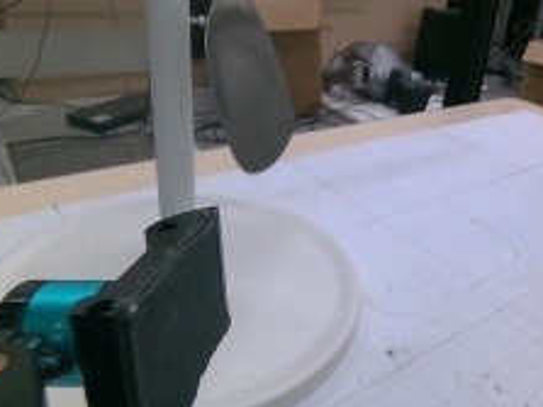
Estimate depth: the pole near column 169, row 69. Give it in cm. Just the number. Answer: 25.7
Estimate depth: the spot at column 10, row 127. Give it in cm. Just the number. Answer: 225.1
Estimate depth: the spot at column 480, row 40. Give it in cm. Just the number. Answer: 141.5
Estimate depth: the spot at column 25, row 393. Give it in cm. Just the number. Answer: 5.9
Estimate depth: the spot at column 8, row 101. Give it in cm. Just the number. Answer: 250.7
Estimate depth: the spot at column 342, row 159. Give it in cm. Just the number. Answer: 51.1
